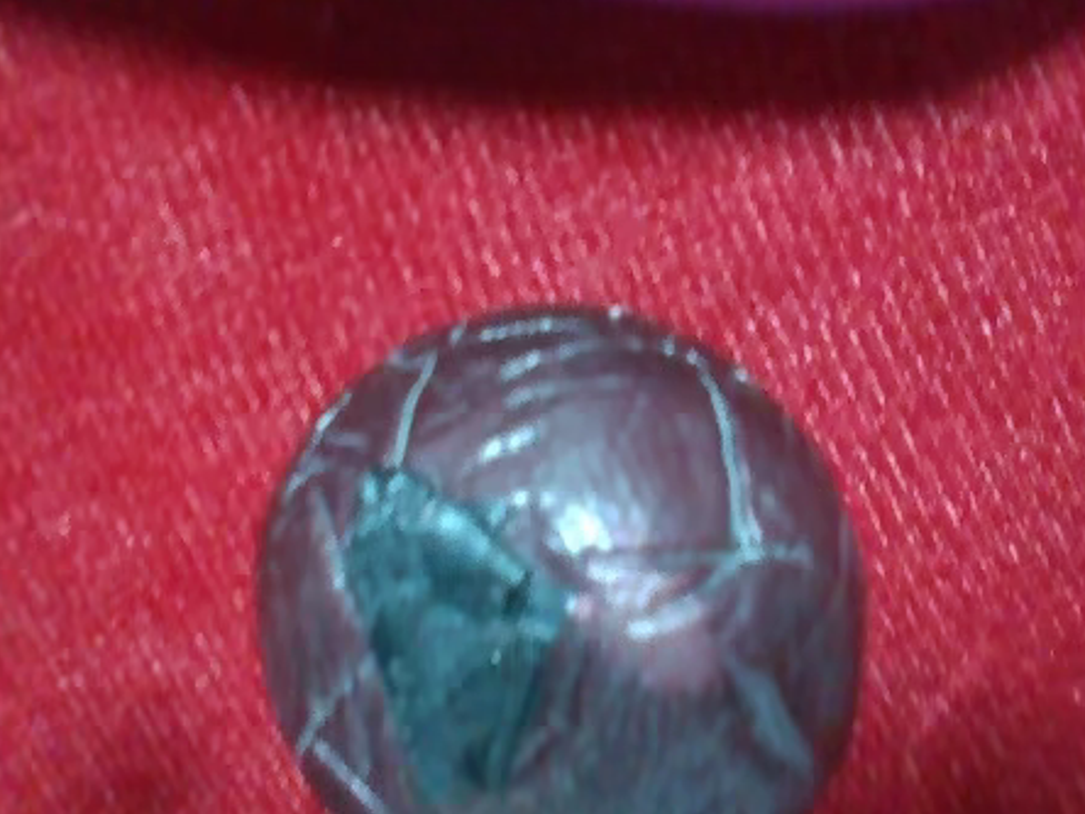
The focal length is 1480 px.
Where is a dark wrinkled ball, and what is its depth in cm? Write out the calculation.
Location: (563, 583)
Edges: (334, 813), (790, 422)
Size in pixels = √((790 − 334)² + (813 − 422)²) = 601 px
Physical size ≈ 5.4 cm
Distance from the camera = focal length × physical size / size in pixels = 1480 × 5.4 / 601 = 13.3 cm
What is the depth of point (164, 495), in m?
0.176
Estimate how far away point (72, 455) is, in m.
0.176
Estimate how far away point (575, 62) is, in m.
0.166
